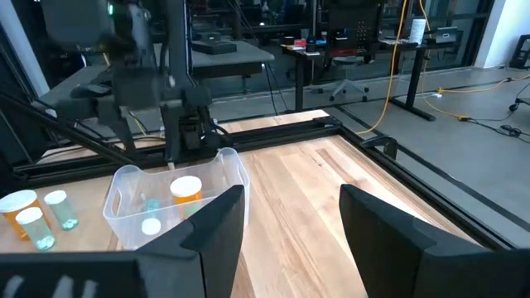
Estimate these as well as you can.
### how far forward along the gripper's axis is the white cap at pixel (186, 185) relative to the finger tips
(Unit: m) A rough figure will do.
0.26 meters

### How far ahead of the fingertips is the smaller whitish bottle at pixel (55, 201), measured along the gripper's pointing direction? (Unit: m) A rough figure will do.
0.25 meters

### What side-to-side motion aligns the claw with the smaller pale bottle at pixel (30, 219)? (Unit: m) A rough figure will do.
left: 0.34 meters

### Test item: indicate whether the smaller whitish bottle at pixel (55, 201) is located left or right of the gripper.
left

